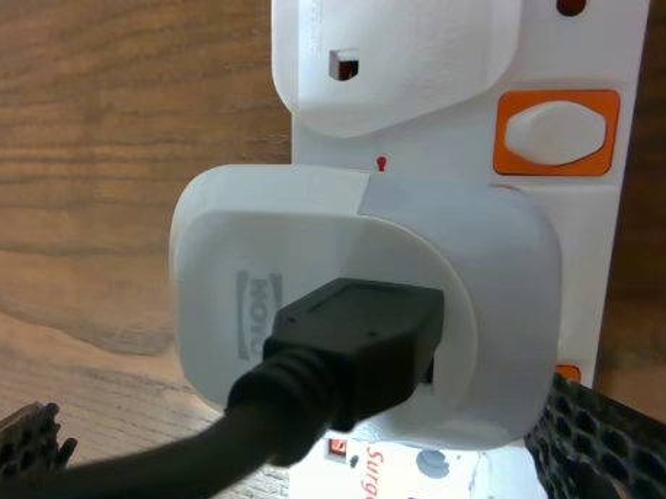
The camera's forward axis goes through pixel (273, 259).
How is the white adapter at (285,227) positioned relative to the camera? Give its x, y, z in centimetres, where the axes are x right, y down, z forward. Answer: (0.2, -0.5, 7.5)
